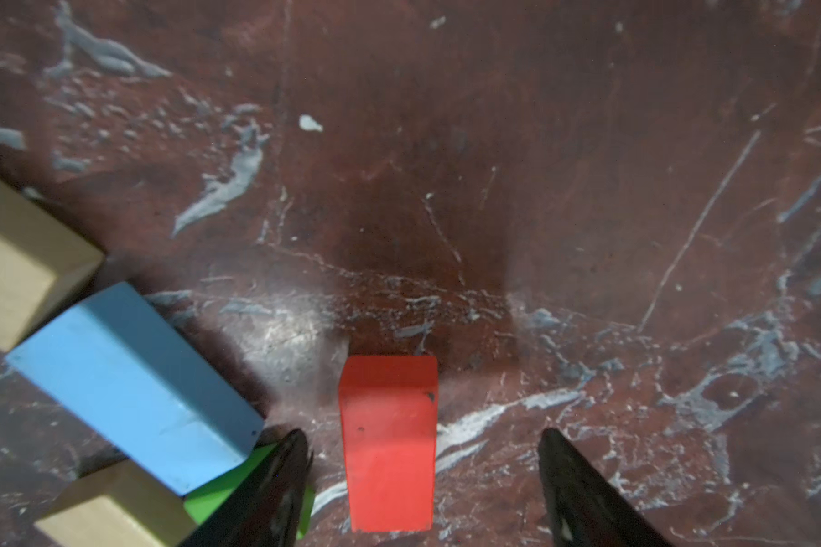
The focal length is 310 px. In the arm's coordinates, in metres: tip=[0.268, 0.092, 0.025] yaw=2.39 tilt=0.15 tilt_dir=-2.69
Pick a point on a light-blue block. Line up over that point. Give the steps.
Light-blue block: pixel (108, 359)
Spot straight below the gripper: (424, 441)
Offset right in the picture ≈ -0.084 m
Offset up in the picture ≈ 0.030 m
Picture right, in the arm's axes = (cos(yaw), sin(yaw)) = (cos(2.39), sin(2.39)) = (-0.731, 0.683)
Picture up, in the arm's axes = (-sin(yaw), cos(yaw)) = (-0.683, -0.731)
Move = offset right × picture right + offset up × picture up = -0.084 × (-0.731, 0.683) + 0.030 × (-0.683, -0.731) = (0.041, -0.079) m
New position = tip + move = (0.268, 0.092) + (0.041, -0.079) = (0.309, 0.013) m
Distance to move = √(0.041² + (-0.079)²) = 0.089 m
Lined up already (within 0.02 m)? 0.089 ≥ 0.02, so no
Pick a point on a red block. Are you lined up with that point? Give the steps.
Red block: pixel (388, 388)
Spot straight below the gripper: (424, 441)
Offset right in the picture ≈ -0.011 m
Offset up in the picture ≈ 0.019 m
Picture right, in the arm's axes = (cos(yaw), sin(yaw)) = (cos(2.39), sin(2.39)) = (-0.731, 0.683)
Picture up, in the arm's axes = (-sin(yaw), cos(yaw)) = (-0.683, -0.731)
Move = offset right × picture right + offset up × picture up = -0.011 × (-0.731, 0.683) + 0.019 × (-0.683, -0.731) = (-0.005, -0.021) m
New position = tip + move = (0.268, 0.092) + (-0.005, -0.021) = (0.263, 0.071) m
Distance to move = √((-0.005)² + (-0.021)²) = 0.022 m
Lined up (within 0.02 m)? 0.022 ≥ 0.02, so no
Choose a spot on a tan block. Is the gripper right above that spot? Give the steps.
Tan block: pixel (117, 508)
Spot straight below the gripper: (424, 441)
Offset right in the picture ≈ -0.101 m
Offset up in the picture ≈ -0.026 m
Picture right, in the arm's axes = (cos(yaw), sin(yaw)) = (cos(2.39), sin(2.39)) = (-0.731, 0.683)
Picture up, in the arm's axes = (-sin(yaw), cos(yaw)) = (-0.683, -0.731)
Move = offset right × picture right + offset up × picture up = -0.101 × (-0.731, 0.683) + (-0.026) × (-0.683, -0.731) = (0.092, -0.050) m
New position = tip + move = (0.268, 0.092) + (0.092, -0.050) = (0.360, 0.042) m
Distance to move = √(0.092² + (-0.050)²) = 0.105 m
Lined up (within 0.02 m)? 0.105 ≥ 0.02, so no
